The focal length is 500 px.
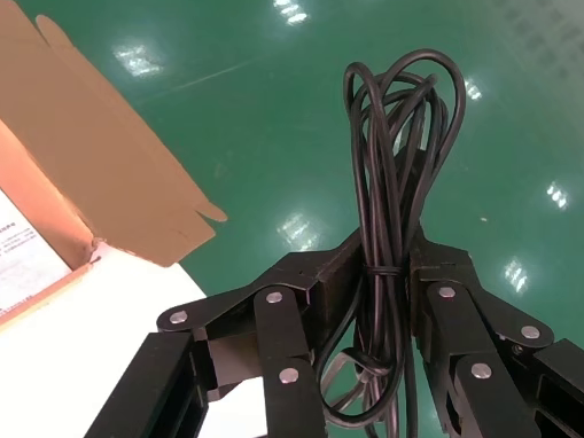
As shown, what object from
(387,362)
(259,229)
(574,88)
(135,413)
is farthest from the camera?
(574,88)

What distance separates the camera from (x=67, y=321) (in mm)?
435

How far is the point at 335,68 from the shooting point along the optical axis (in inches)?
30.49

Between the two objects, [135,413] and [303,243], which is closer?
[135,413]

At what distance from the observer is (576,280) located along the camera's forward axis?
0.857 meters

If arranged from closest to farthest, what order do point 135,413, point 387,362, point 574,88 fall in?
point 135,413, point 387,362, point 574,88

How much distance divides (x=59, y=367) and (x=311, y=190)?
33.7cm

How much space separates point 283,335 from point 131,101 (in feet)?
1.700

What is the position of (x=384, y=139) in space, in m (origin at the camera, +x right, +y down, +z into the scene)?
(0.026, -0.022, 0.138)

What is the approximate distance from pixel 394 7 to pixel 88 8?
0.581 metres

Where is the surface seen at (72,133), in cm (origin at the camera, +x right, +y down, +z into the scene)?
(-19.8, -7.8, 49.0)

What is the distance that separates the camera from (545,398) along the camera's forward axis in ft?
0.289

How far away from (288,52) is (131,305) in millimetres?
440

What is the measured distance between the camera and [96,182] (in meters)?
0.471

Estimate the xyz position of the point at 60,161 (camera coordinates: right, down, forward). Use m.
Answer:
(-0.194, -0.049, 0.455)

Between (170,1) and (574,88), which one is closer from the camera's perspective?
(170,1)

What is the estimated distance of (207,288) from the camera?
50.9 centimetres

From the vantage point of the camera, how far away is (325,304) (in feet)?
0.394

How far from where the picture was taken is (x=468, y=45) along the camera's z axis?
41.49 inches

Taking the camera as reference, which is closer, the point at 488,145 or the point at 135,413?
the point at 135,413

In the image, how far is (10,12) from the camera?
52.9 centimetres

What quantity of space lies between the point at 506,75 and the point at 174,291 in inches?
36.65

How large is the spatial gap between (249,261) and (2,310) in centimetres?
22.1
